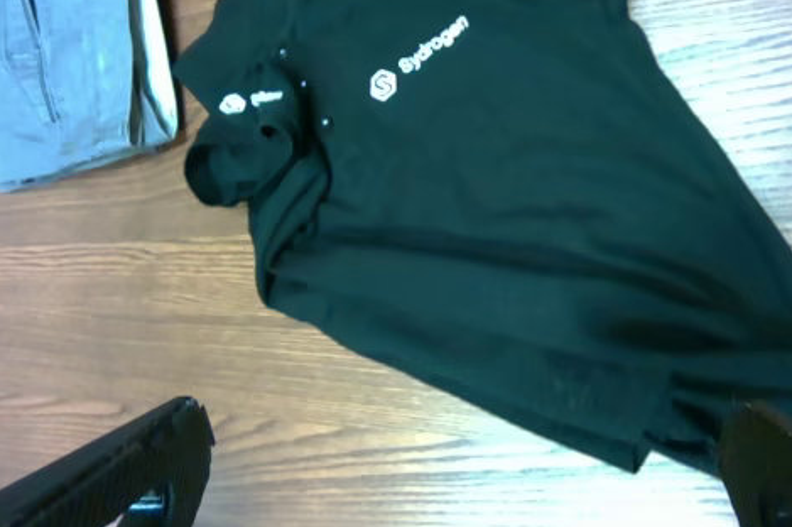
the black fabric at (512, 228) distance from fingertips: 315 mm
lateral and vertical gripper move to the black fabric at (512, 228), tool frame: right by 33 mm and down by 98 mm
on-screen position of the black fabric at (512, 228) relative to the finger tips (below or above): above
